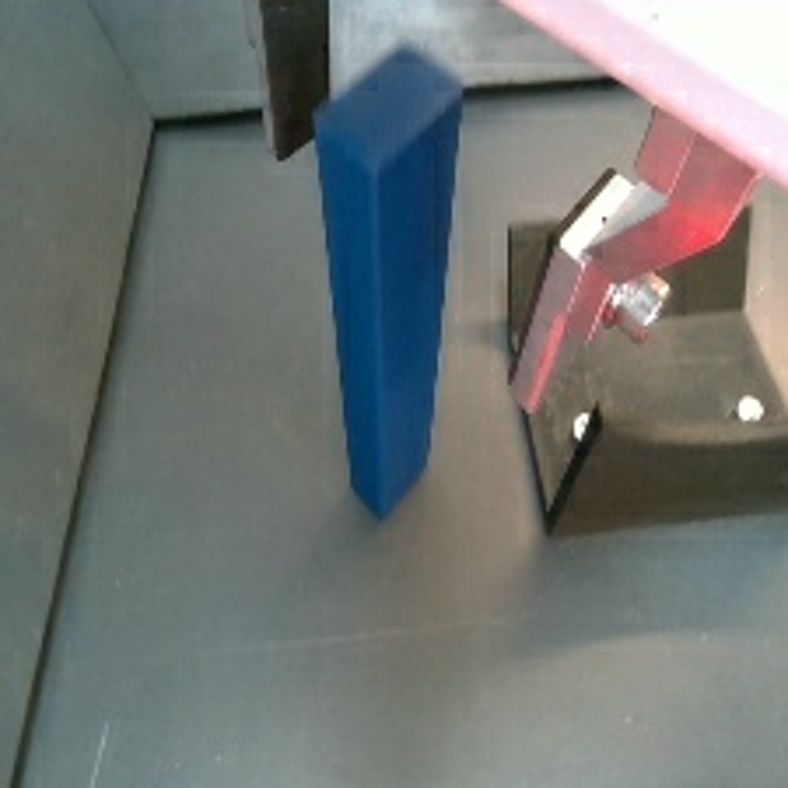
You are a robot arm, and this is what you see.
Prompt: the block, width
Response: 3.5 cm

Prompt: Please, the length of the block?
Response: 14.7 cm

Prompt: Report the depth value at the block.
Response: 12.1 cm

